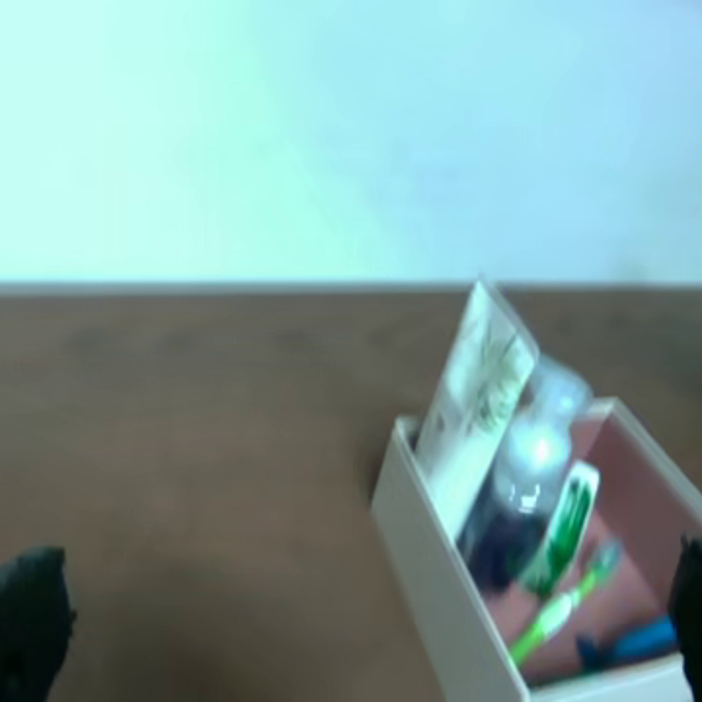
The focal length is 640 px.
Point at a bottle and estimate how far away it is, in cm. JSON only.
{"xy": [519, 496], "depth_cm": 38.7}
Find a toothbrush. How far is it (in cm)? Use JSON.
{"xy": [601, 566], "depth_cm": 46.4}
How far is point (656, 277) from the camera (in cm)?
87.3
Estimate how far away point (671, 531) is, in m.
0.442
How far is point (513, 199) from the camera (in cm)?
72.7
